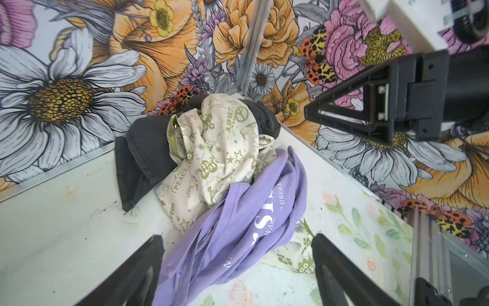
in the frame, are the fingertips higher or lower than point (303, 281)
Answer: In the frame, the fingertips appear higher than point (303, 281).
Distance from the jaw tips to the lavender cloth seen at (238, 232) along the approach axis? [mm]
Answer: Around 146 mm forward.
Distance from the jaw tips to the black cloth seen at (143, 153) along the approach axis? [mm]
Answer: Around 279 mm forward.
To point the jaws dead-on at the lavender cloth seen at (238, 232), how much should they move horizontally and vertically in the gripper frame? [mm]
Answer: To center the lavender cloth seen at (238, 232) on the tool axis, the gripper moves 3 mm to the right and 173 mm down.
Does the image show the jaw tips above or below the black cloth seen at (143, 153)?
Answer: The jaw tips appear below the black cloth seen at (143, 153) in the image.
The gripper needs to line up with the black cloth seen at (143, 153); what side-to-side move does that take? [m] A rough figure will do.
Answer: 0.21 m to the left to line up with the black cloth seen at (143, 153).
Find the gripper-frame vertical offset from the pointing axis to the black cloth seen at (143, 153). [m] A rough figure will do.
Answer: For the arm to point straight at the black cloth seen at (143, 153), its up/down shift in the end effector's frame is 0.10 m down.
